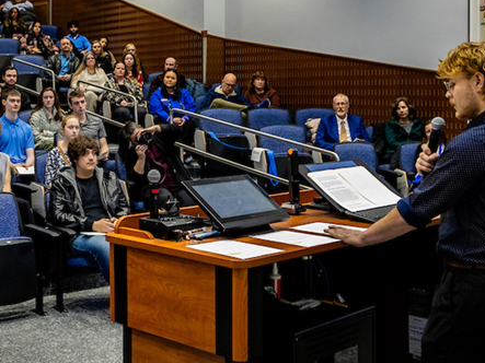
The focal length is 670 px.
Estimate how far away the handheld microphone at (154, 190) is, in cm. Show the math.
Edge pixels: (154, 169), (154, 218)
True size across the view ≈ 16.4 cm
Size in pixels = 218 − 169 = 49 px
Distance from the camera = focal length × true size / size in pixels = 670 × 16.4 / 49 = 224.2 cm
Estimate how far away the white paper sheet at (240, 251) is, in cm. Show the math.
Edge pixels: (186, 245), (282, 251)
True size across the view ≈ 27.9 cm
Size in pixels = √((282 − 186)² + (251 − 245)²) = 96 px
Distance from the camera = focal length × true size / size in pixels = 670 × 27.9 / 96 = 194.7 cm
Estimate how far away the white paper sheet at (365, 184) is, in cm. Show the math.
Edge pixels: (347, 168), (391, 205)
True size across the view ≈ 23.1 cm
Size in pixels = √((391 − 347)² + (205 − 168)²) = 57 px
Distance from the camera = focal length × true size / size in pixels = 670 × 23.1 / 57 = 271.5 cm
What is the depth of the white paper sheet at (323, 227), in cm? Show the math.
Edge pixels: (291, 228), (366, 228)
True size across the view ≈ 26.2 cm
Size in pixels = 366 − 291 = 75 px
Distance from the camera = focal length × true size / size in pixels = 670 × 26.2 / 75 = 234.1 cm
